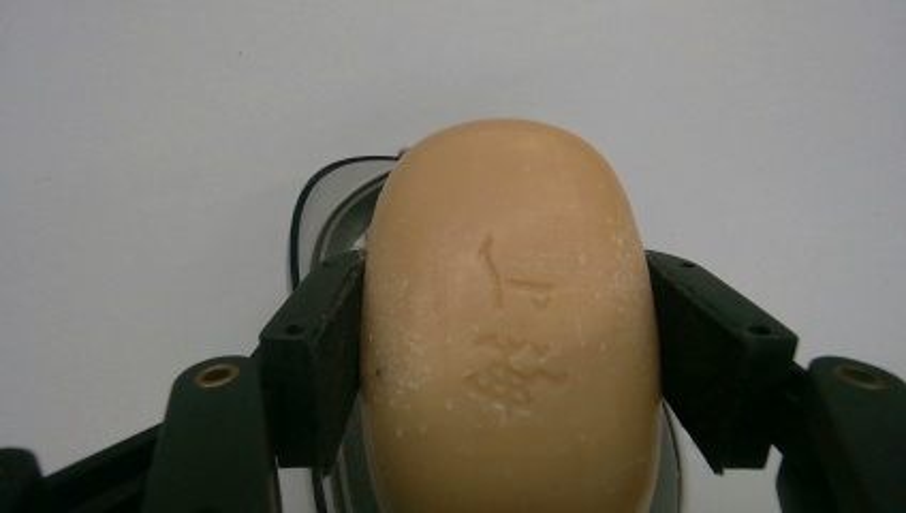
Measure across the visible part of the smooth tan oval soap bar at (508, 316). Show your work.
Real size ≈ 5.1 cm
Edge pixels: (364, 316), (652, 316)
Size in pixels = 652 − 364 = 288 px
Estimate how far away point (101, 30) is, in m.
0.23
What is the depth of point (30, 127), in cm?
20.4
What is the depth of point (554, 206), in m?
0.08
